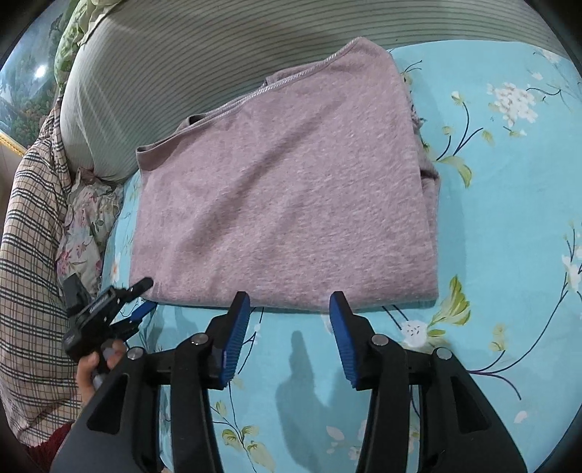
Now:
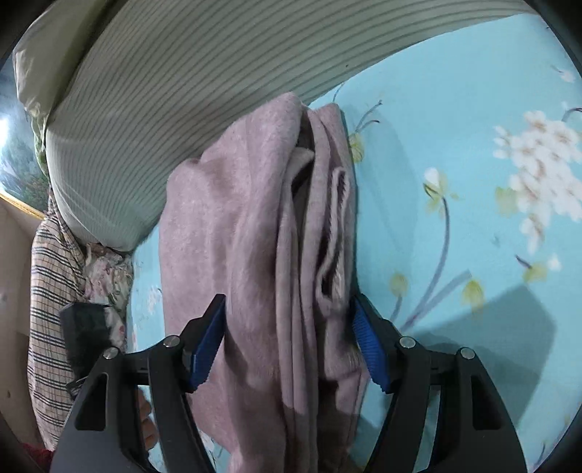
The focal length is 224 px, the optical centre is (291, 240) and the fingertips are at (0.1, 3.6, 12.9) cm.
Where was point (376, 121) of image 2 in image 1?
[419, 68]
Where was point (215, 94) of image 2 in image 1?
[303, 25]
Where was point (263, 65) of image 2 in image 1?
[348, 19]
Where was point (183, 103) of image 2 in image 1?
[270, 23]
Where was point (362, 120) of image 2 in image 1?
[409, 67]
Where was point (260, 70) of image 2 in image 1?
[343, 22]
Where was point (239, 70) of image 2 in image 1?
[327, 16]
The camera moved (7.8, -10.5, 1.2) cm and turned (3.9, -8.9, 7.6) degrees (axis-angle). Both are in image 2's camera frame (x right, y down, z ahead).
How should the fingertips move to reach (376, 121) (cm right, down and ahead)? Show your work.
In image 1: (419, 68)
Lens distortion: too large to triangulate
Estimated depth ≈ 12.7 cm
Right of the camera ≈ 5.7 cm
Down from the camera ≈ -8.0 cm
Offset = (right, down, depth) - fingertips = (5.7, -8.0, 12.7) - (0.1, 3.6, 12.9) = (5.6, -11.6, -0.2) cm
If I closed now, would that point be between the fingertips? no
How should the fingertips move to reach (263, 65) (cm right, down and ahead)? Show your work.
In image 1: (348, 19)
Lens distortion: too large to triangulate
Estimated depth ≈ 17.2 cm
Right of the camera ≈ -2.7 cm
Down from the camera ≈ -17.6 cm
Offset = (right, down, depth) - fingertips = (-2.7, -17.6, 17.2) - (0.1, 3.6, 12.9) = (-2.8, -21.2, 4.3) cm
If I closed now, would that point be between the fingertips? no
